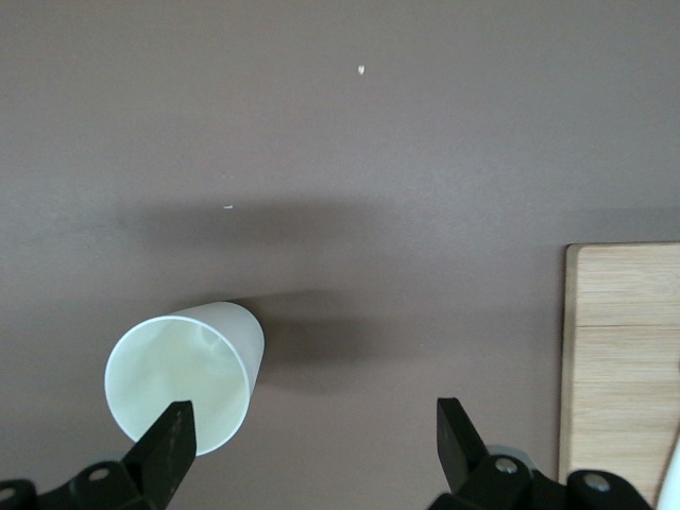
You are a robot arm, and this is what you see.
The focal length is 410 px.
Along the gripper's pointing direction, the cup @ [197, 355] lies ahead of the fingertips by 12 centimetres.
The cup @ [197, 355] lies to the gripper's left.
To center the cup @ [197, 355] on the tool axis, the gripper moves 9 centimetres to the left and 2 centimetres down.
